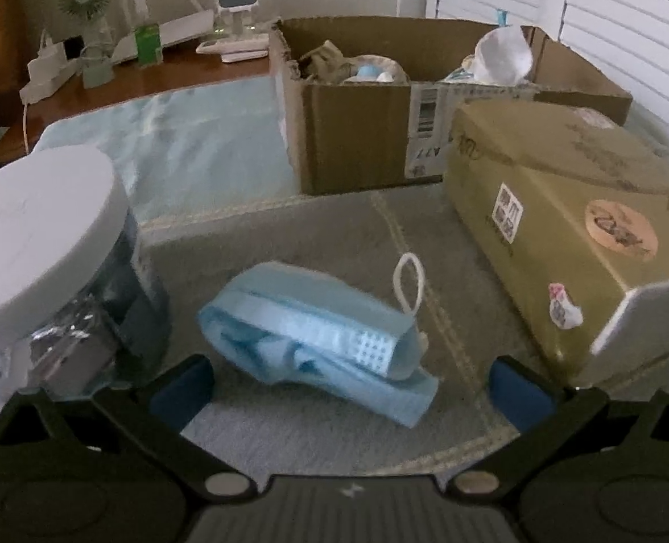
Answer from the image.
whats closer to the camera point column 31, row 182 or point column 563, row 444
point column 563, row 444
How far off is point column 163, row 503 from whoever took this picture in inches?
2in
So how far is point column 466, row 198 from point column 490, row 238 in inches?
1in
does the camera sit more than 20in from point column 466, row 198
no
From the camera, how far is point column 67, row 302 in inches?
4in
Guess how far point column 52, row 294 is from the lens. Give it in inches.
4in
Measure how far point column 163, row 503 and point column 31, row 182 are from each other. Give it in inches.
5in
How far off is point column 490, row 238 from whoever took this picture in inches?
7in
